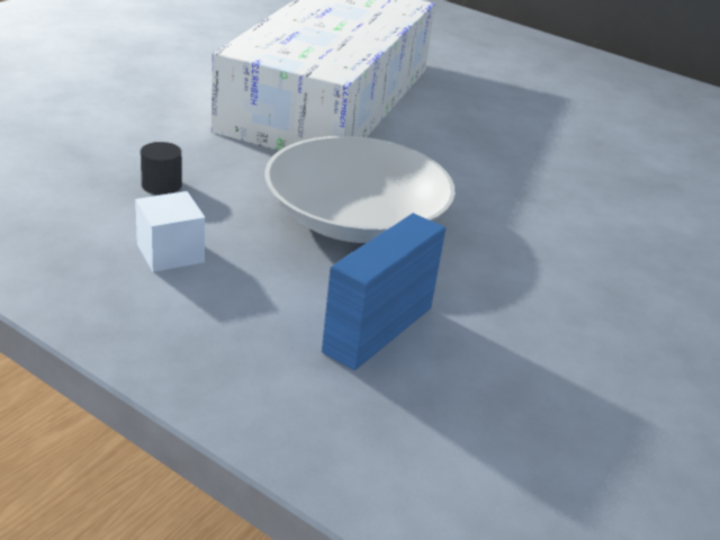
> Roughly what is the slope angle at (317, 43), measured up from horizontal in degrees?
0 degrees
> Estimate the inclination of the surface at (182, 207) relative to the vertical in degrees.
90 degrees
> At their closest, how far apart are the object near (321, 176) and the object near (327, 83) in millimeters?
9 mm
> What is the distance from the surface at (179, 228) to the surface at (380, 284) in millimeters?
140 mm
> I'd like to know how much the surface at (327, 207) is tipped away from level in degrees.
0 degrees
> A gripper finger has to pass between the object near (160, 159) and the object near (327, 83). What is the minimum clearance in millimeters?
77 mm
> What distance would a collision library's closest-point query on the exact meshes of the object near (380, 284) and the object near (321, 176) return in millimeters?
26 mm
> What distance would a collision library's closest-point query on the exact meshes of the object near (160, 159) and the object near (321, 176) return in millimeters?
60 mm
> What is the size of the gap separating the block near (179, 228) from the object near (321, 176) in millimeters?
52 mm
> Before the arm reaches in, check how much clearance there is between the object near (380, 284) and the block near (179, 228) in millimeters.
108 mm
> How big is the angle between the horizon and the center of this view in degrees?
34 degrees
